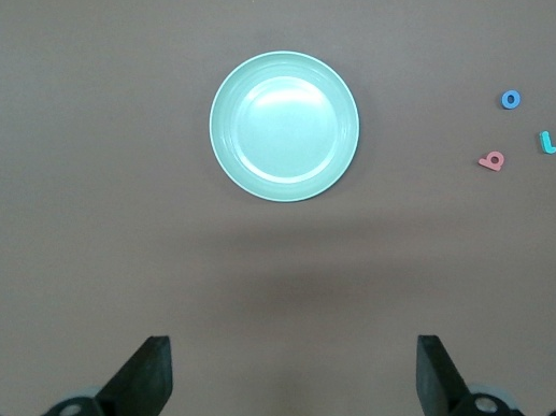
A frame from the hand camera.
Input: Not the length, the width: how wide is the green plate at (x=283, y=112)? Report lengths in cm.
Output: 19.7 cm
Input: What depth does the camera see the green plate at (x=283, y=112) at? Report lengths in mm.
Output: 569 mm
